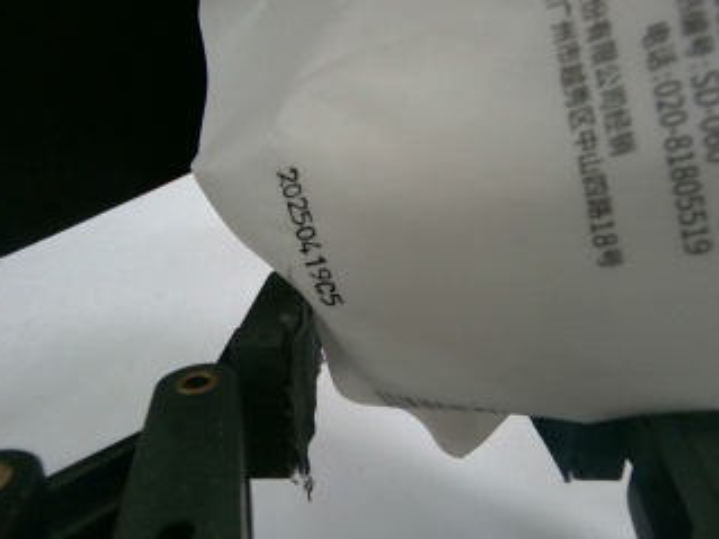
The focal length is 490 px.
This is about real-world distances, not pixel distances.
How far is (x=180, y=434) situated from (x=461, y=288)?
40mm

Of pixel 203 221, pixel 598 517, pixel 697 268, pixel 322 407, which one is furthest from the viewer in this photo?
pixel 203 221

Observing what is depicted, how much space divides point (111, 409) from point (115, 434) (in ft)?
0.050

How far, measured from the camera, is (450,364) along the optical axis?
71 mm

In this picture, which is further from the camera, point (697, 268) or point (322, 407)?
point (322, 407)

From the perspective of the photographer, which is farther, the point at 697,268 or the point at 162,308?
the point at 162,308

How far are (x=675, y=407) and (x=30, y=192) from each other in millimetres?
1011

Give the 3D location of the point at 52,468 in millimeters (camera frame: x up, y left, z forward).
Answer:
(-78, 120, 193)

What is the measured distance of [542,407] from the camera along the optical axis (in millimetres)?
69

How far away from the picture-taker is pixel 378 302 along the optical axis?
70 millimetres

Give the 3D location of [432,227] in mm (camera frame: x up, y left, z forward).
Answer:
(5, -9, 61)

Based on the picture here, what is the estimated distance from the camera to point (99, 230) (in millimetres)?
366

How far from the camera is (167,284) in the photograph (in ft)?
0.947

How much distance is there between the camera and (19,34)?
2.567ft

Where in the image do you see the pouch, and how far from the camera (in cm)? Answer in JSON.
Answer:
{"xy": [529, 189], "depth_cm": 5.5}

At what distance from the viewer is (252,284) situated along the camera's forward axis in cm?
27.6

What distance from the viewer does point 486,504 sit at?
0.152 metres

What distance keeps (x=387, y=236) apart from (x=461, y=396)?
29 mm
